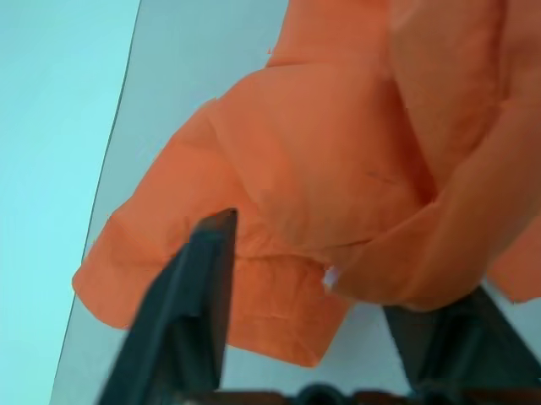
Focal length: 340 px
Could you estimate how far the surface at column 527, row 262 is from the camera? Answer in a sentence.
The surface at column 527, row 262 has a depth from the camera of 13.7cm.
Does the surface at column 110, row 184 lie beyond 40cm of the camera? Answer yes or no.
no
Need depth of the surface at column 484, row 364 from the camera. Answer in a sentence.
The estimated depth of the surface at column 484, row 364 from the camera is 6.2cm.
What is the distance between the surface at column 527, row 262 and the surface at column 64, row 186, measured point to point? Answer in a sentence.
A straight line from the surface at column 527, row 262 to the surface at column 64, row 186 would be 35.1cm long.
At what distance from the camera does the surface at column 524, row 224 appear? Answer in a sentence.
Seen from the camera, the surface at column 524, row 224 lies at a depth of 6.9cm.
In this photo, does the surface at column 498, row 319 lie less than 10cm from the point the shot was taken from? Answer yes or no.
yes
